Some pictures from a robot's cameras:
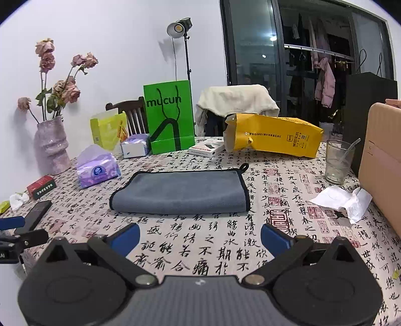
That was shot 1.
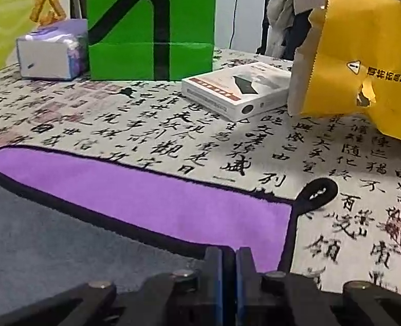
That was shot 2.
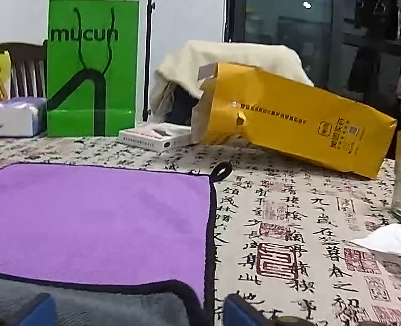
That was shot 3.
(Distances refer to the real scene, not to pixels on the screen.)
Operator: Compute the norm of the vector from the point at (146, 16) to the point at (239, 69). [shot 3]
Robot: 1.552 metres
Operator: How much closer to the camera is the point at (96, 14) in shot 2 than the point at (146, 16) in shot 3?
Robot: 1.418 metres
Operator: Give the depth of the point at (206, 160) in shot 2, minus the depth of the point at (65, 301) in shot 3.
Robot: 0.139 metres
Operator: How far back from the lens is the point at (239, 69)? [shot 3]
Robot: 0.524 metres
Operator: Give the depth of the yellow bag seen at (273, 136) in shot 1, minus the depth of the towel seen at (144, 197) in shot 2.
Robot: 0.252 metres
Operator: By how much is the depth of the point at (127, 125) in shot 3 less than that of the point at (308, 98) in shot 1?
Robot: 2.002 metres
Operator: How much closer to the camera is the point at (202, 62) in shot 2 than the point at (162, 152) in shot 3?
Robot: 0.128 metres
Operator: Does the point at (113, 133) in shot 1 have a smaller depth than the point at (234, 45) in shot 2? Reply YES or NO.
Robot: YES
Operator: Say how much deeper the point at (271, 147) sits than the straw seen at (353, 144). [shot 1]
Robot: 0.182 metres
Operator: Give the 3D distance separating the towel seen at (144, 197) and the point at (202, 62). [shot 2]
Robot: 0.276 metres
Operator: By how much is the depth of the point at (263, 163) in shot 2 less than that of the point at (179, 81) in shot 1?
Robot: 0.282 metres
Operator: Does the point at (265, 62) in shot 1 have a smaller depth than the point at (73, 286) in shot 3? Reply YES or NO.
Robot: NO
